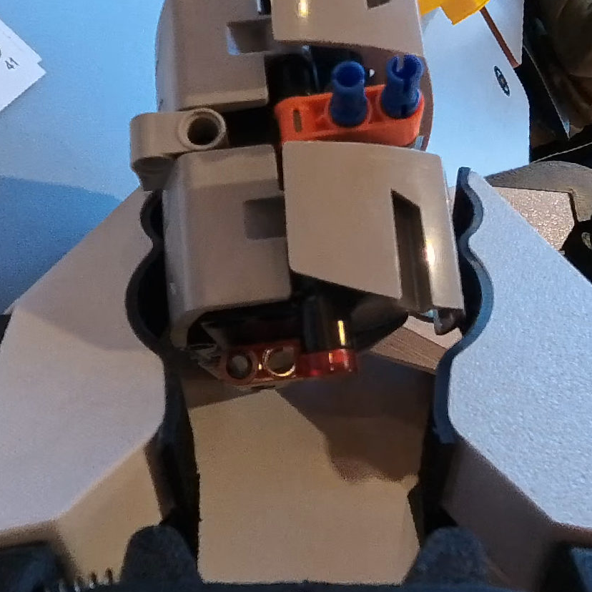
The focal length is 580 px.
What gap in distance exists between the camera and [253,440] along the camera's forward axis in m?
0.19

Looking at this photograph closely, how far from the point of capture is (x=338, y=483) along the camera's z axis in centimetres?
21.7

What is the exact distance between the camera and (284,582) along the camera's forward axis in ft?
0.62

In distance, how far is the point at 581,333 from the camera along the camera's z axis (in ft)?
0.28

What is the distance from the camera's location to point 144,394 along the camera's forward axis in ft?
0.26

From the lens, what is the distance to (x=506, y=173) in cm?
21.0

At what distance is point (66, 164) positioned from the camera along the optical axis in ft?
0.54

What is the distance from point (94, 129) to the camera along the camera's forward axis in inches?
6.95

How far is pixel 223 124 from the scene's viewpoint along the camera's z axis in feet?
0.29
